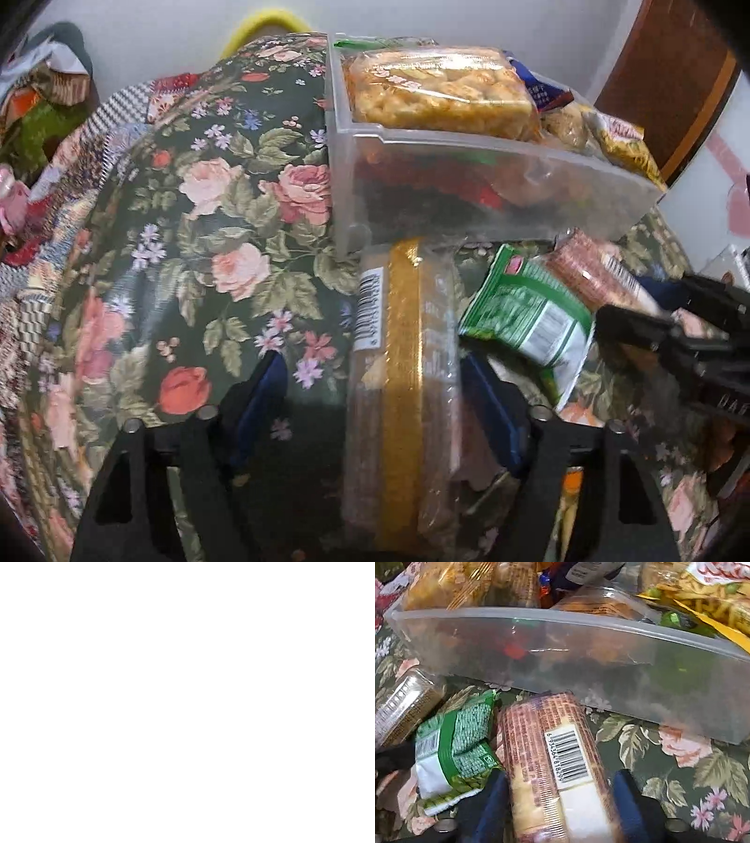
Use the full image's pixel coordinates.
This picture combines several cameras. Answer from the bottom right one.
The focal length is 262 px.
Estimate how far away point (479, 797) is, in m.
0.091
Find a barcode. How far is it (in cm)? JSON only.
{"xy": [562, 783], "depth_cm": 10.0}
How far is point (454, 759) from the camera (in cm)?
11.9
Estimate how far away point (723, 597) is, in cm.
8.6
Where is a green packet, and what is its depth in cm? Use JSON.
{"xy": [456, 746], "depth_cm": 12.2}
